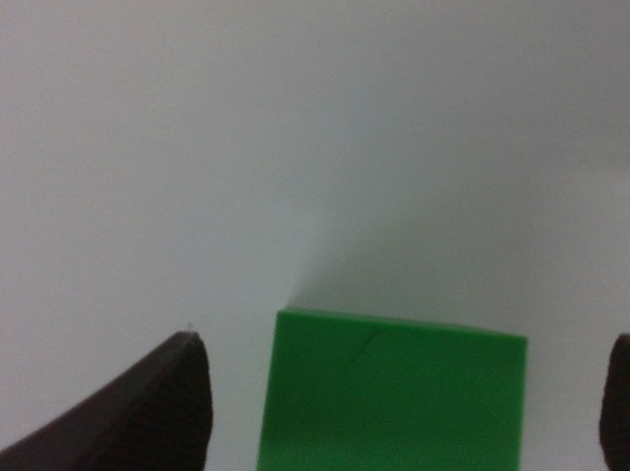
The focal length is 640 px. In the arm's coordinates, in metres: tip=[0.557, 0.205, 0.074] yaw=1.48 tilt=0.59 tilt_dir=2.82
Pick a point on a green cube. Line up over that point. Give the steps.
Green cube: at (393, 391)
Where the gripper would land: (385, 388)
Gap right in the image ≈ 0.002 m
Gap up in the image ≈ -0.001 m
Image right, in the arm's axes = (cos(yaw), sin(yaw)) = (cos(1.48), sin(1.48)) = (0.091, 0.996)
Image up, in the arm's axes = (-sin(yaw), cos(yaw)) = (-0.996, 0.091)
Move = gap right × image right + gap up × image up = 0.002 × (0.091, 0.996) + (-0.001) × (-0.996, 0.091) = (0.001, 0.002) m
New position = tip + move = (0.557, 0.205) + (0.001, 0.002) = (0.558, 0.207) m
Distance to move = √(0.001² + 0.002²) = 0.002 m
Lined up before moving (within 0.02 m)? 0.002 < 0.02, so yes
